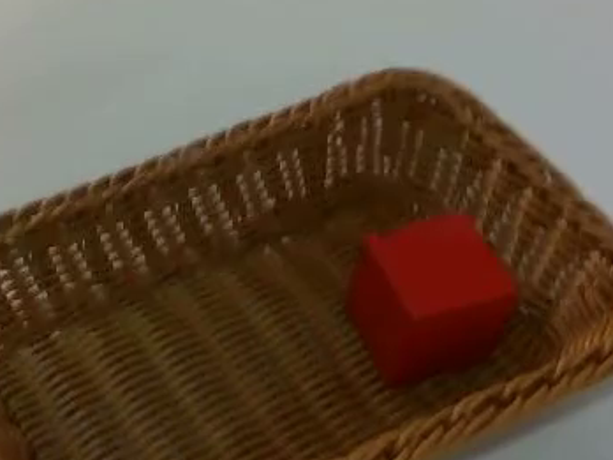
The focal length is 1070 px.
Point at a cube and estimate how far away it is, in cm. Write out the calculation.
Location: (432, 293)
Edges: (353, 321), (510, 273)
Apparent span = √((510 − 353)² + (321 − 273)²) = 164 px
True span ≈ 7.2 cm
Distance = focal length × true span ÷ apparent span = 1070 × 7.2 ÷ 164 = 47.0 cm
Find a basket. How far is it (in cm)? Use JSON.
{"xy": [159, 399], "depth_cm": 47.3}
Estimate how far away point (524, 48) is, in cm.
64.7
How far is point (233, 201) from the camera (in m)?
0.515
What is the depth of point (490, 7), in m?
0.671
